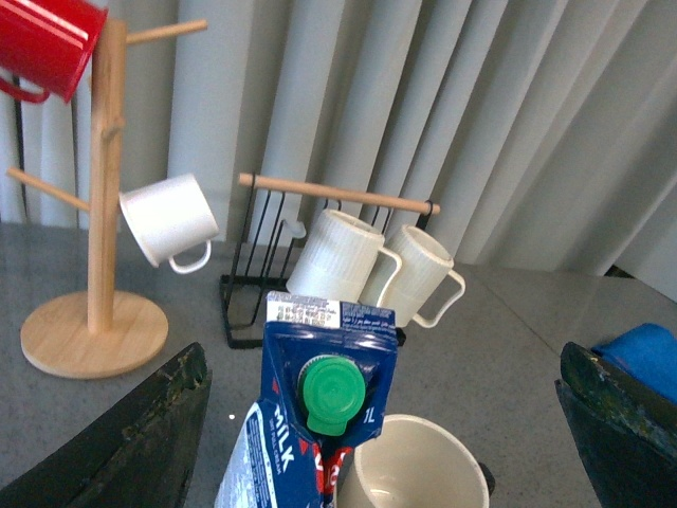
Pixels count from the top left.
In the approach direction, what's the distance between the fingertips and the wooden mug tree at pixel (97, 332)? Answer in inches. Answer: About 9.4in.
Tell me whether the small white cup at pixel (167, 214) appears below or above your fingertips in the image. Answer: Above.
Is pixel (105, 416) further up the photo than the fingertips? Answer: No.
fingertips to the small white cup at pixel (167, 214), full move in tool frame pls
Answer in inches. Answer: Left: 6.2in, down: 3.1in, forward: 10.2in.
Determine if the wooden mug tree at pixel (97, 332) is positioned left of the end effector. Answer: Yes.
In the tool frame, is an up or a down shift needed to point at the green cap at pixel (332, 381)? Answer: Down.
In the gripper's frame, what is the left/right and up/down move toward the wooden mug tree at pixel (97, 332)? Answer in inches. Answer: Left: 9.5in, down: 7.7in.
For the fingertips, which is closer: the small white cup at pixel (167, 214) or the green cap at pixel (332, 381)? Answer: The green cap.
